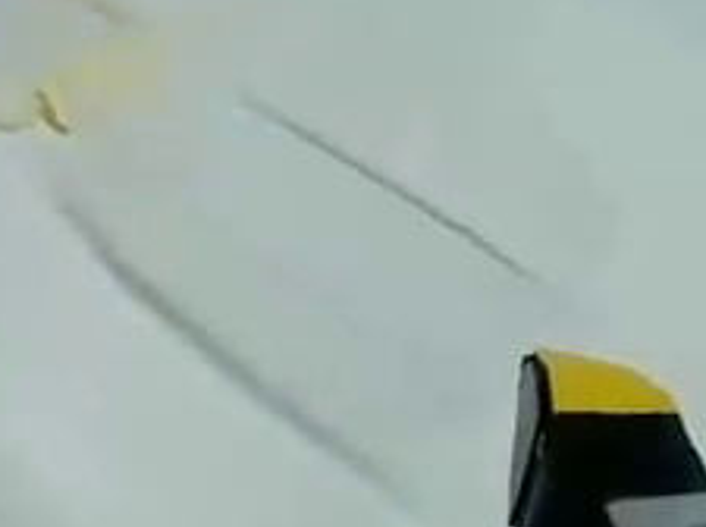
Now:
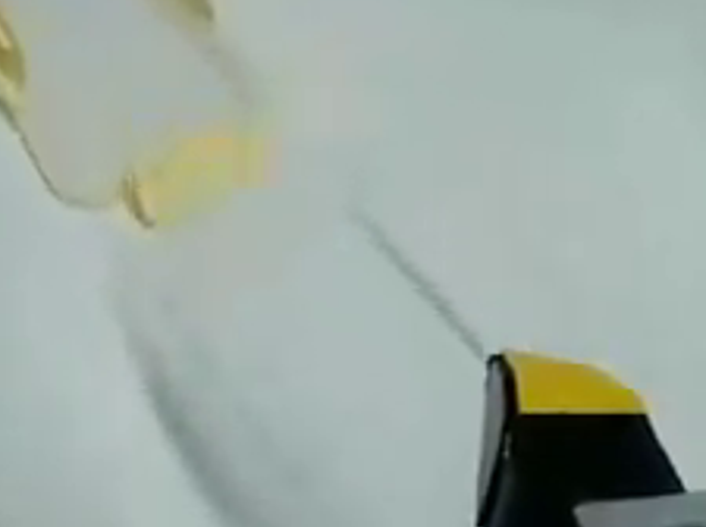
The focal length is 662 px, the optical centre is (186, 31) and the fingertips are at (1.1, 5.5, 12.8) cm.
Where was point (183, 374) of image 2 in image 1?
[124, 239]
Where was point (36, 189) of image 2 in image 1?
out of view
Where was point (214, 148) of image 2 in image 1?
[110, 68]
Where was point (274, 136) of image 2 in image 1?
[164, 55]
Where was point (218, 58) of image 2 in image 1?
[99, 4]
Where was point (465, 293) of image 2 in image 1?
[375, 152]
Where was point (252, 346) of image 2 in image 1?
[180, 207]
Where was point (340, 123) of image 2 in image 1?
[217, 35]
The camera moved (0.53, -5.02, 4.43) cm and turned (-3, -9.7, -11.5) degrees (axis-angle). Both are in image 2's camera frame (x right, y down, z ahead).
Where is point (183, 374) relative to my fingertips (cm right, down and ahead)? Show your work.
Match in image 1: (124, 239)
Lens distortion: too large to triangulate
Depth: about 20.0 cm
Right of the camera: about -0.1 cm
Down from the camera: about 11.5 cm
From the fingertips = (right, down, depth) - fingertips = (-0.1, 11.5, 20.0) - (1.1, 5.5, 12.8) = (-1.2, 6.0, 7.2) cm
Would closing now pinch that exact spot? no
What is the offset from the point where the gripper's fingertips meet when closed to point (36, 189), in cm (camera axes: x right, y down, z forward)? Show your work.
Match in image 1: out of view, so can't triangulate
Depth: about 25.6 cm
Right of the camera: about -6.0 cm
Down from the camera: about 6.4 cm
From the fingertips = (right, down, depth) - fingertips = (-6.0, 6.4, 25.6) - (1.1, 5.5, 12.8) = (-7.1, 0.9, 12.8) cm
Would closing now pinch that exact spot? no
